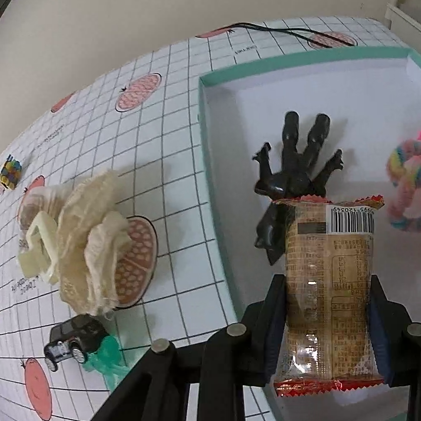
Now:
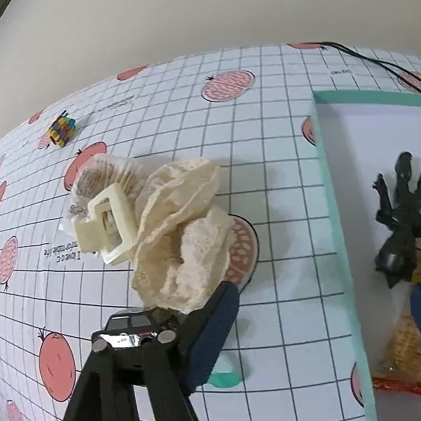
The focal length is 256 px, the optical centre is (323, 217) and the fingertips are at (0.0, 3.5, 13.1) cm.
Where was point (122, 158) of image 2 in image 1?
[51, 187]
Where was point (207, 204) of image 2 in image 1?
[103, 211]
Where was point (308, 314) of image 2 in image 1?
[205, 302]
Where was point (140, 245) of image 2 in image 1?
[58, 261]
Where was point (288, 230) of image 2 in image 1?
[181, 220]
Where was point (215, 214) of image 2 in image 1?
[109, 219]
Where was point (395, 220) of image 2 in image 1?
[274, 188]
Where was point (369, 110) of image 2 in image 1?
[266, 80]
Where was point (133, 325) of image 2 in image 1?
[64, 333]
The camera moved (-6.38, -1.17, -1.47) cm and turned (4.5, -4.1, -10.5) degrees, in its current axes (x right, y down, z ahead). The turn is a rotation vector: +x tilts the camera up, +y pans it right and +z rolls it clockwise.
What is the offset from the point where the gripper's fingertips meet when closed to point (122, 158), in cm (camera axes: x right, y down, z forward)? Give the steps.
Match in image 1: (51, 187)
Lens distortion: too large to triangulate
Depth ≈ 16.4 cm
Right of the camera ≈ -17.1 cm
Down from the camera ≈ -5.0 cm
Offset = (right, down, depth) - fingertips = (-17.1, -5.0, 16.4) - (0.0, 3.5, 13.1) = (-17.1, -8.5, 3.3) cm
Would closing now pinch that exact spot? no
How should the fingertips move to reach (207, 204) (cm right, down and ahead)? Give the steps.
Match in image 1: (103, 211)
Lens distortion: too large to triangulate
Depth ≈ 14.9 cm
Right of the camera ≈ -7.3 cm
Down from the camera ≈ -0.8 cm
Offset = (right, down, depth) - fingertips = (-7.3, -0.8, 14.9) - (0.0, 3.5, 13.1) = (-7.3, -4.3, 1.8) cm
Would closing now pinch that exact spot? no
